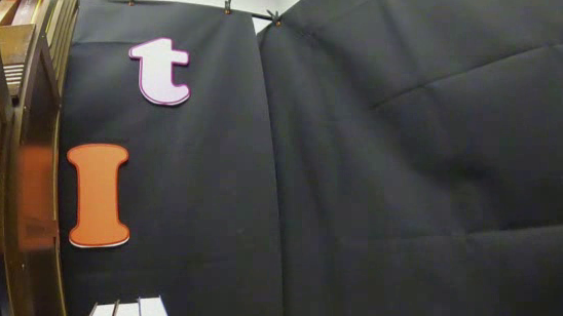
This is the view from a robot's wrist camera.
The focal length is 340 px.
Point (122, 274) lies at roughly twenty-nine inches from the camera.
Looking at point (305, 180) and point (379, 14), the camera sits closer to point (379, 14).
Comparing how far point (13, 197) and point (107, 56) are from the camera, the farther is point (107, 56).
